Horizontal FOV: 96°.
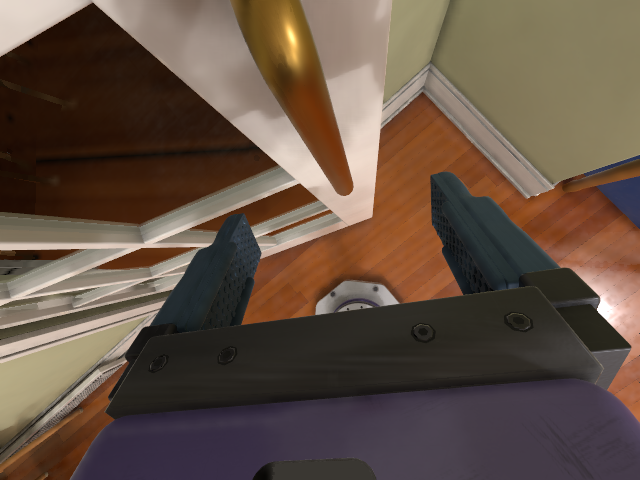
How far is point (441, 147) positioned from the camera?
1.11 m

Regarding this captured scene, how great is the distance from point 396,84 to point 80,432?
2.03 m

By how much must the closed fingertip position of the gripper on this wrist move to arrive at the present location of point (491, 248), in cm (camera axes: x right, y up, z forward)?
(4.3, -1.4, -6.5)

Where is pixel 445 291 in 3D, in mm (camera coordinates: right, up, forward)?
(477, -196, 1097)

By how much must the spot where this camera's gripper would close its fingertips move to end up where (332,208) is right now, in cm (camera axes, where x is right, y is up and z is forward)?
(1.7, 5.4, 45.1)

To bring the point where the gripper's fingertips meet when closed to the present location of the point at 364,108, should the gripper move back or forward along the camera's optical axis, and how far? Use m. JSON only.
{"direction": "forward", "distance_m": 0.062}

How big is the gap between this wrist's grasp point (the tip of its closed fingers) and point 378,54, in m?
0.09

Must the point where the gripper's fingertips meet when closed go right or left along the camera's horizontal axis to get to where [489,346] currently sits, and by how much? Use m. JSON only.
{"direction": "right", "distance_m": 0.022}

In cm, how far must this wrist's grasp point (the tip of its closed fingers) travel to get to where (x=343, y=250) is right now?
101.7

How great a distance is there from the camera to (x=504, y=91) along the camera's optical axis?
810 mm

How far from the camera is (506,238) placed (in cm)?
8.8

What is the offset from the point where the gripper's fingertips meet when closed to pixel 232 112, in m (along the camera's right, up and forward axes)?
(-0.059, 0.060, 0.011)

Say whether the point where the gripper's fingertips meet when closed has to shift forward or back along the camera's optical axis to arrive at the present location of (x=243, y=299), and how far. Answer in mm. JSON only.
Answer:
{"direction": "back", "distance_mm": 22}

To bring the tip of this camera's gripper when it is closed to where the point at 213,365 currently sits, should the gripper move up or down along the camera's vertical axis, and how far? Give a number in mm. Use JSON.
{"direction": "down", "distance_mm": 40}

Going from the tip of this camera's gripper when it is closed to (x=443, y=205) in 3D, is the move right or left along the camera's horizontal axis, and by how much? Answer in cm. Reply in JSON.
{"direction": "right", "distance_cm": 4.0}

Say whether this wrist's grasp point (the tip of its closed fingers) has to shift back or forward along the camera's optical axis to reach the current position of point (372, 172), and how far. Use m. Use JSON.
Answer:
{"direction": "forward", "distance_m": 0.266}

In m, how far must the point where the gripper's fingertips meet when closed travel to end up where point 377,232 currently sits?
1.01

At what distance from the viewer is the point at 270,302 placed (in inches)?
47.79

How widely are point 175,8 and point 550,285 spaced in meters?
0.14

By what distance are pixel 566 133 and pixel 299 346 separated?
97.3 cm
